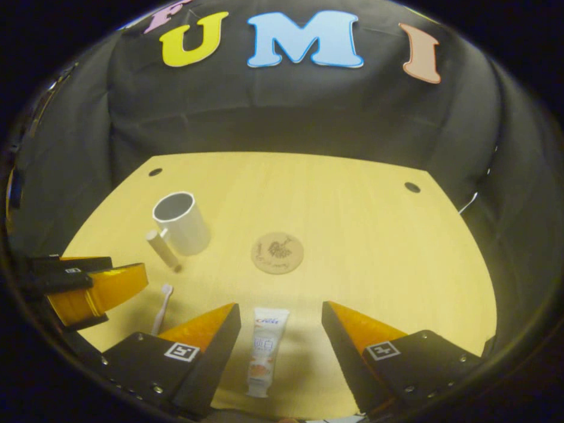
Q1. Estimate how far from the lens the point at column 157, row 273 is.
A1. 28.1cm.

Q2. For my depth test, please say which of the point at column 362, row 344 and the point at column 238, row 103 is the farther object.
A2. The point at column 238, row 103.

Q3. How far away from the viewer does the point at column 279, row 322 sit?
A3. 21.6cm.

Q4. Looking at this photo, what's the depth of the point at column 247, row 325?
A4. 22.2cm.

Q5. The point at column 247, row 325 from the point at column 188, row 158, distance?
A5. 65.1cm.

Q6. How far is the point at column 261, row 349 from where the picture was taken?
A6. 18.2cm.

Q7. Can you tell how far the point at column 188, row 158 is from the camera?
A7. 63.4cm.

